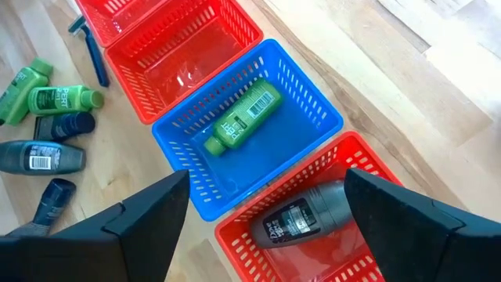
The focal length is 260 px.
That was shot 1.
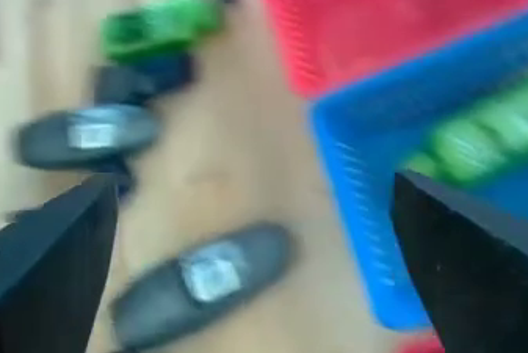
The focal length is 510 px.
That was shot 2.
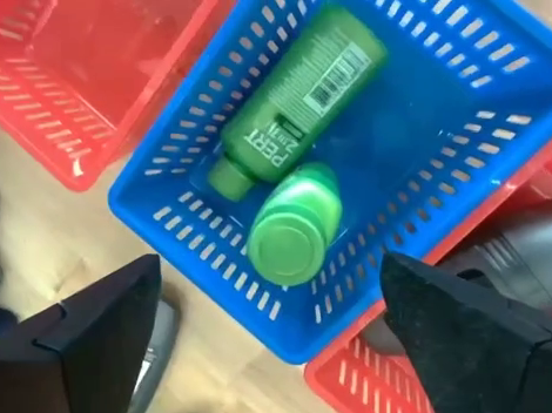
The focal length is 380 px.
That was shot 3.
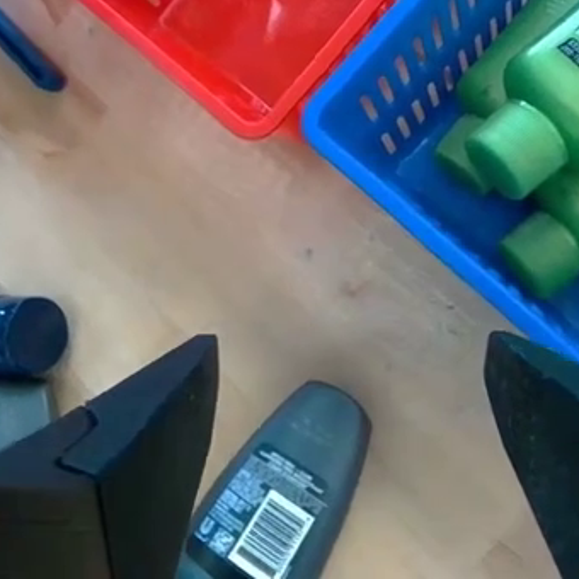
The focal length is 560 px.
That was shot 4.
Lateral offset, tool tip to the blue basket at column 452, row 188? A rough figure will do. Right: 0.04 m.
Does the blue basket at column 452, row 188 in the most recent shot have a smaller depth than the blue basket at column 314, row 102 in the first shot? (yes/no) Yes.
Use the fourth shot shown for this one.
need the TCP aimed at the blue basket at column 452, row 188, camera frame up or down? Up.
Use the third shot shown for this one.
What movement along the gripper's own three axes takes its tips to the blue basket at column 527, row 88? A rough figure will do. Right: 0.10 m; up: 0.05 m; forward: 0.05 m.
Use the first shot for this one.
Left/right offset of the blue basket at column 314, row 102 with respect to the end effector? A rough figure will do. Right: 0.05 m.
